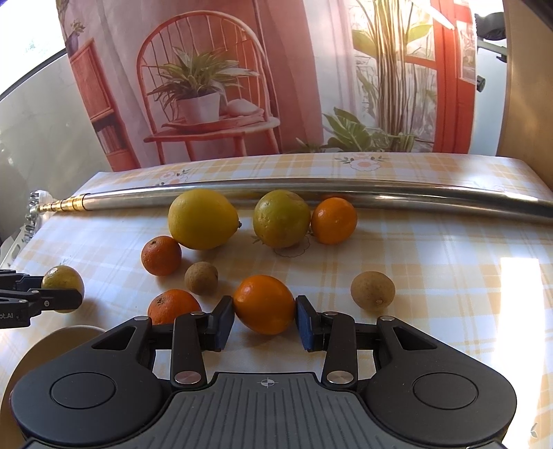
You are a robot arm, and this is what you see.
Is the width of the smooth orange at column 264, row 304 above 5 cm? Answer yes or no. No.
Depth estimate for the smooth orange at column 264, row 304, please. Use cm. 13.1 cm.
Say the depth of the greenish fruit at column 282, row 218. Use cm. 19.8 cm.
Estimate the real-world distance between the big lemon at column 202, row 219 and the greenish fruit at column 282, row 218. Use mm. 65 mm.
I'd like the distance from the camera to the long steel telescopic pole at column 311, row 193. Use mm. 239 mm.
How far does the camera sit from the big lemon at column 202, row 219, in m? 0.210 m.
